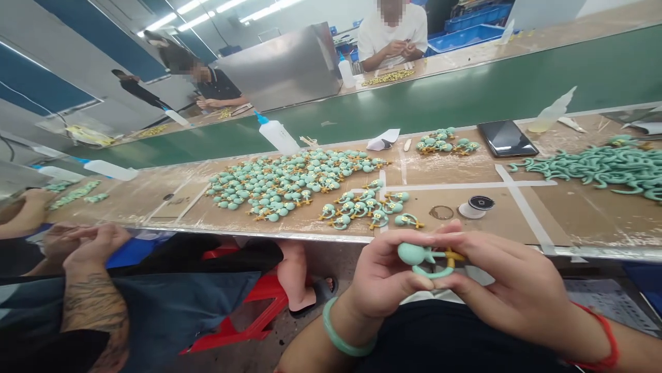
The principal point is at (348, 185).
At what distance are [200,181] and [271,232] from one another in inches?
21.48

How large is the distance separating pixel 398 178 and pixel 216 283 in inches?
26.79

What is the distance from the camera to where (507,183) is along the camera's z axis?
0.328 m

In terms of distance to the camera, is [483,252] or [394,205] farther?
[394,205]

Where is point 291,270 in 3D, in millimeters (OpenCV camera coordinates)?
(-233, 463, 675)

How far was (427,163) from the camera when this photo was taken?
0.420 metres

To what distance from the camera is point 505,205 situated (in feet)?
0.995

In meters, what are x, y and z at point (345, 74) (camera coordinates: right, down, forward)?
(-0.012, -0.855, 0.946)

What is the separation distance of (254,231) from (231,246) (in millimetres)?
707

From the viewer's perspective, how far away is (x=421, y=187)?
0.372 metres

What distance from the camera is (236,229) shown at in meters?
0.449

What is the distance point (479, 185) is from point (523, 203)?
0.255 ft

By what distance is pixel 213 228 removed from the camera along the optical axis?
0.476 m

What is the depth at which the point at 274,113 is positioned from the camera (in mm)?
1140

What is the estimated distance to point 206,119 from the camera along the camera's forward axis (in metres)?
1.482

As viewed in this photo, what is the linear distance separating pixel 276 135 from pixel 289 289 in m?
0.843

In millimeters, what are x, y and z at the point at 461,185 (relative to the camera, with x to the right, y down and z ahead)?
(245, -1, 354)

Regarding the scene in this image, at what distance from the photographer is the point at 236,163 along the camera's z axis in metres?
0.704

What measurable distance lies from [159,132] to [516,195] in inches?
105.36

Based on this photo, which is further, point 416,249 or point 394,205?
point 394,205
